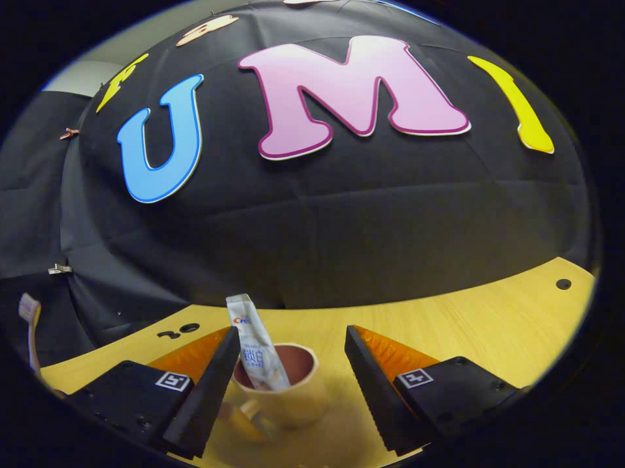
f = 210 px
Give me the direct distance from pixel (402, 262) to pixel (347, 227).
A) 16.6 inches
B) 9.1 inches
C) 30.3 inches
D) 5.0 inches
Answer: D)
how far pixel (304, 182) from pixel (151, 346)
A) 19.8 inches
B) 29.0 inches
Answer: A)
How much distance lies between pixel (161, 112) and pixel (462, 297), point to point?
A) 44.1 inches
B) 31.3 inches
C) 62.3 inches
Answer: B)
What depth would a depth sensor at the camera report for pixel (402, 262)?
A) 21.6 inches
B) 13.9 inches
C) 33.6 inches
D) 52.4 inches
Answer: B)
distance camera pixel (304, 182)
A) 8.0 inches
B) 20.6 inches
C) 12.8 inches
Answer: C)
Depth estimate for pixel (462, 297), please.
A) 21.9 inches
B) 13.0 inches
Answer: B)
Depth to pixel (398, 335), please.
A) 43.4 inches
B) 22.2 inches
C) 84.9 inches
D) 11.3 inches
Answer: D)
